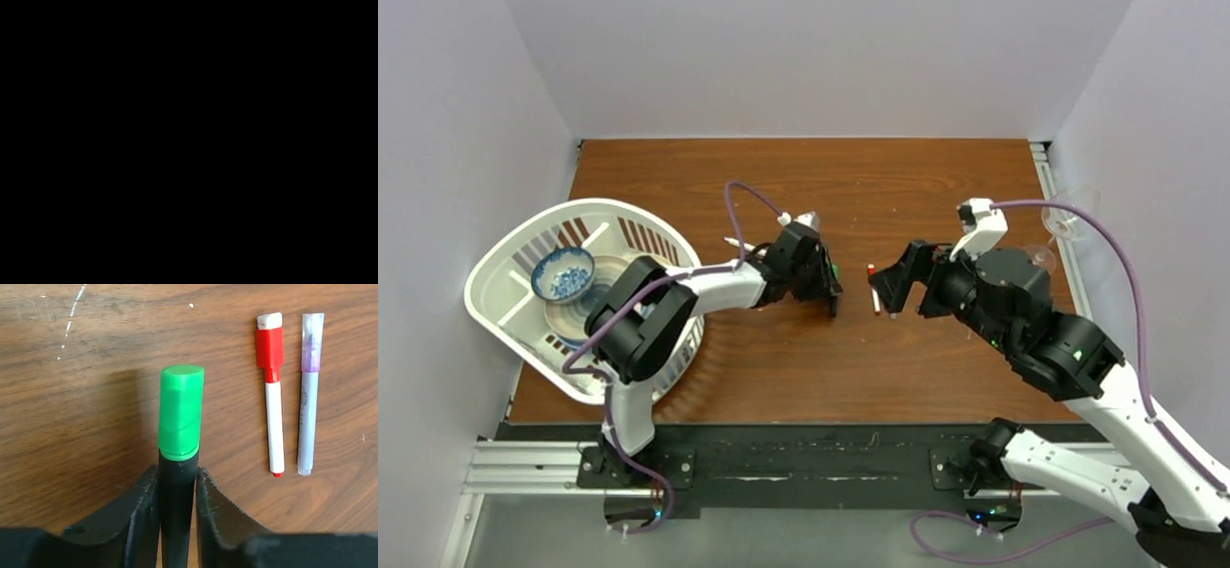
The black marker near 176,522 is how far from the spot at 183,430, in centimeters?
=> 4.3 cm
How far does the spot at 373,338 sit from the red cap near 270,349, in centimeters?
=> 13.8 cm
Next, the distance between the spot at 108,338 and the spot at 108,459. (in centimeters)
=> 5.9 cm
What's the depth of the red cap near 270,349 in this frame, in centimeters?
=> 17.5 cm
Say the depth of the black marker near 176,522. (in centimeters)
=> 12.7 cm
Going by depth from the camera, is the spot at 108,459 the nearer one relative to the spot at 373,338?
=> yes
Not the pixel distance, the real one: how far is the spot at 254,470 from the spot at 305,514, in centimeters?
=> 8.8 cm
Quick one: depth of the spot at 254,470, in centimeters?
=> 20.8 cm
